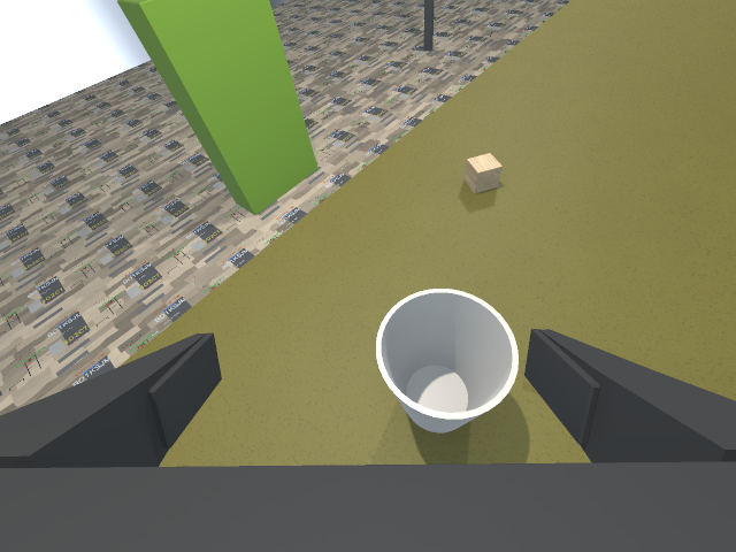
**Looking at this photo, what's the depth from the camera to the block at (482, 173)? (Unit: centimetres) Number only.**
35.5

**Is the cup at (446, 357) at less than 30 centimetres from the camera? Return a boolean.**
True

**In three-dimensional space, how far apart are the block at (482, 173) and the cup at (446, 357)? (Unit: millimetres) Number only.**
222

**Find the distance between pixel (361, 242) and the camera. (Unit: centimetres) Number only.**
35.3

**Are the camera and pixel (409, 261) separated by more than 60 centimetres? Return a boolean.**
False

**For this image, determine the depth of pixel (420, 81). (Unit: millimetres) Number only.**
2328

